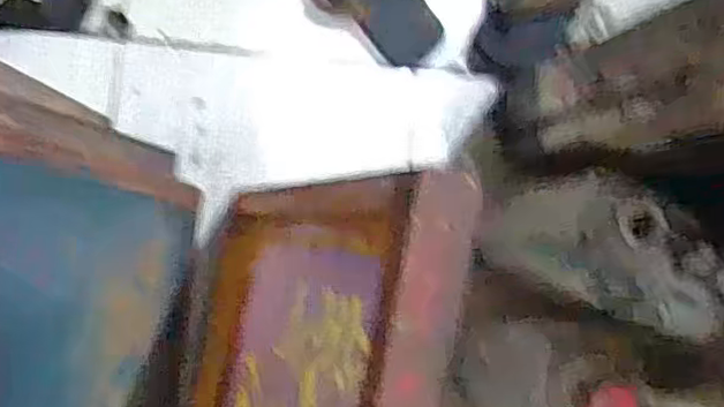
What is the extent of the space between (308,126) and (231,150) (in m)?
0.12

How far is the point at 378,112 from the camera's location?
3.364ft

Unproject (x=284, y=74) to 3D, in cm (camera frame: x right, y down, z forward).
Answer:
(-11.0, -17.6, 98.8)

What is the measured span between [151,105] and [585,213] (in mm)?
537

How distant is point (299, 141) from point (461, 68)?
0.24m

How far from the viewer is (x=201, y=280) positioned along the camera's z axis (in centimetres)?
92.1

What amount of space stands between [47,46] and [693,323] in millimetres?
811

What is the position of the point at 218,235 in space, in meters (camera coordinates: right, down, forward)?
(-0.190, 0.042, 0.929)

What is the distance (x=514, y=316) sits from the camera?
892 millimetres

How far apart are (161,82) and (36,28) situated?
18.6 centimetres

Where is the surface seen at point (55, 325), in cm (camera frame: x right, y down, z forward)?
(-28.8, 11.6, 64.3)

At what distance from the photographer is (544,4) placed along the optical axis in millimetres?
1070

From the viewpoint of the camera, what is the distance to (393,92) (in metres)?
1.02

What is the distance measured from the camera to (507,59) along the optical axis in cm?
103.9

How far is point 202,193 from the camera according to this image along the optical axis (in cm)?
93.1

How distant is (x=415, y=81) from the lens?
1.02 metres

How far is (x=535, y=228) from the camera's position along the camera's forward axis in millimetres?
840

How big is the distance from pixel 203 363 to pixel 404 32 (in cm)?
51.4
